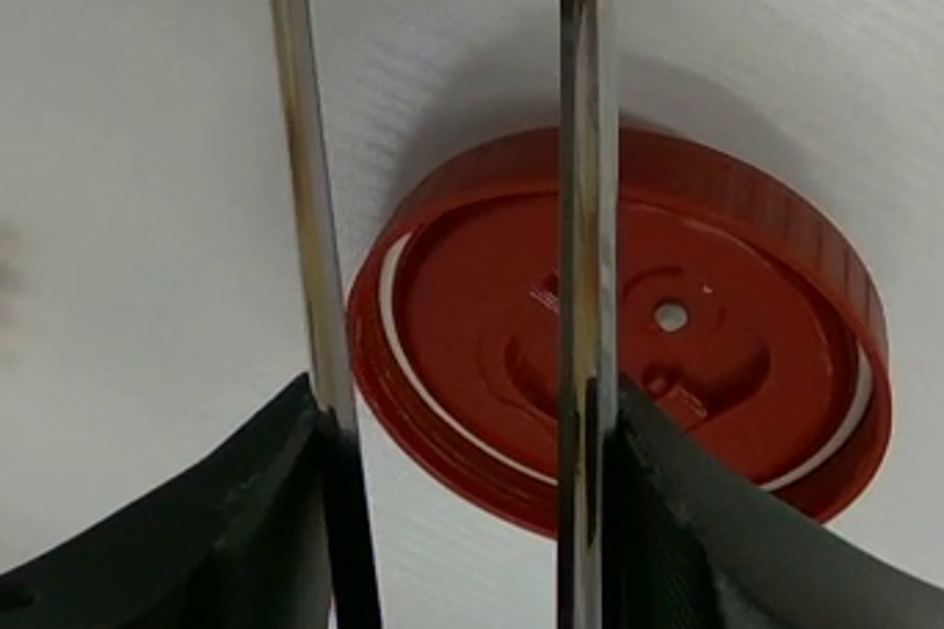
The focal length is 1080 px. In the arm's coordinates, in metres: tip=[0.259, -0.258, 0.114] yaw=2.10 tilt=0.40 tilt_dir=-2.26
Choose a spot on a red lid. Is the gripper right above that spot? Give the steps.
Red lid: pixel (752, 313)
Spot straight below the gripper: (516, 193)
Gap right in the picture ~ 0.048 m
Gap up in the picture ~ -0.027 m
Picture right, in the arm's axes = (cos(yaw), sin(yaw)) = (cos(2.10), sin(2.10)) = (-0.505, 0.863)
Picture up, in the arm's axes = (-sin(yaw), cos(yaw)) = (-0.863, -0.505)
Move = gap right * picture right + gap up * picture up = 0.048 * (-0.505, 0.863) + (-0.027) * (-0.863, -0.505) = (-0.001, 0.055) m
Target = tip + move = (0.259, -0.258) + (-0.001, 0.055) = (0.258, -0.203) m
Distance to move = sqrt((-0.001)**2 + 0.055**2) = 0.055 m
Lined up (within 0.02 m)? 0.055 >= 0.02, so no
